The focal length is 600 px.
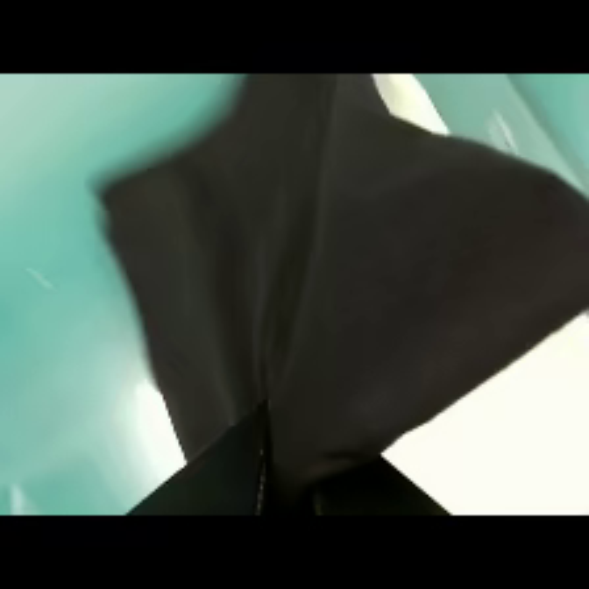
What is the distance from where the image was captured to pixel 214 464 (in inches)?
4.88

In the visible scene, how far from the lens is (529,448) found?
39.4 centimetres

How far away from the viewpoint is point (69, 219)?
0.414m

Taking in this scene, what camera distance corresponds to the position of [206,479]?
11.6 cm

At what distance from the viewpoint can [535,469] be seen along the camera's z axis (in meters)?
0.394

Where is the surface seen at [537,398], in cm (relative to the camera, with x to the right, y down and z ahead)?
(18.2, 4.6, 39.0)

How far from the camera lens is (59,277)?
0.418 metres

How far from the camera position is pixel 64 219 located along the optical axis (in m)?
0.414

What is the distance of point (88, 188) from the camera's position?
1.338 ft

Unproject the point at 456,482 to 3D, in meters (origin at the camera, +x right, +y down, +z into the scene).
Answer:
(0.134, 0.104, 0.403)

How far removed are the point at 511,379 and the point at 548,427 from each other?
3.8 cm

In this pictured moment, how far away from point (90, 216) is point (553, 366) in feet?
1.047

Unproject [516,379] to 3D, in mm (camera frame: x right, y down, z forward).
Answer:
(169, 34, 390)

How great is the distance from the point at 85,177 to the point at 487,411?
310 millimetres

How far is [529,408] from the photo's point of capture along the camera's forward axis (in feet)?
1.284
